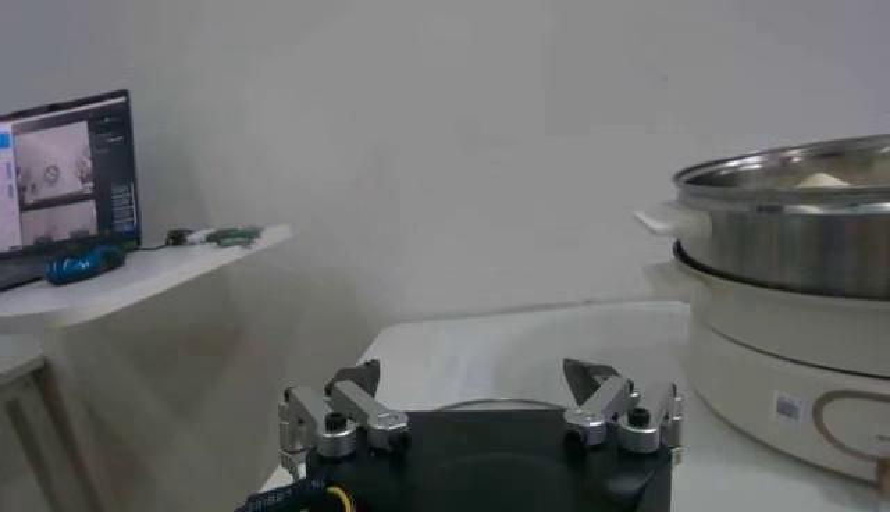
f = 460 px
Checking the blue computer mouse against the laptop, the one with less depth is the blue computer mouse.
